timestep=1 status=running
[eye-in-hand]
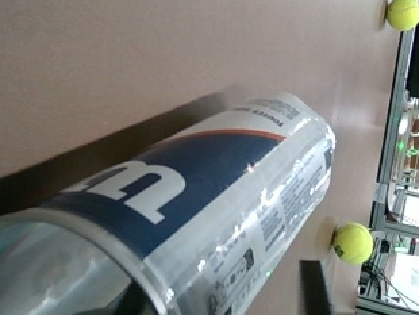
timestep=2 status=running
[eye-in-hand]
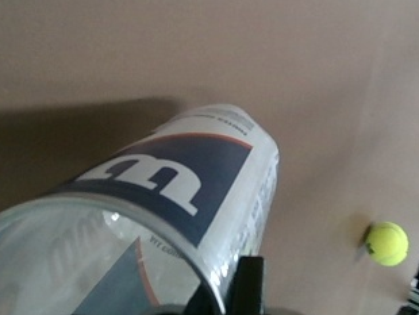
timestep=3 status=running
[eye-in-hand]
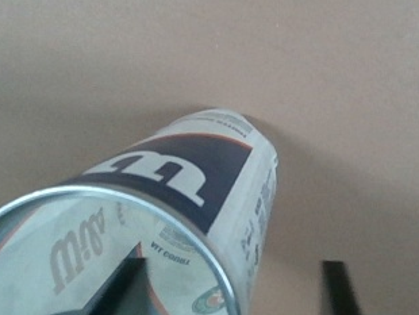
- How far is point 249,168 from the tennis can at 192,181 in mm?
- 62 millimetres.
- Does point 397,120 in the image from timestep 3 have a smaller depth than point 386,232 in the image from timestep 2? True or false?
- True.
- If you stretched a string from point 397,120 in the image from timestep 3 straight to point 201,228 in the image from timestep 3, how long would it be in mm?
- 212 millimetres.
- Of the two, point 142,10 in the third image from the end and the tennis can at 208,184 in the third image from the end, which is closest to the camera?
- The tennis can at 208,184 in the third image from the end.
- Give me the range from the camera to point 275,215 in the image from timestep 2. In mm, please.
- 510 millimetres.
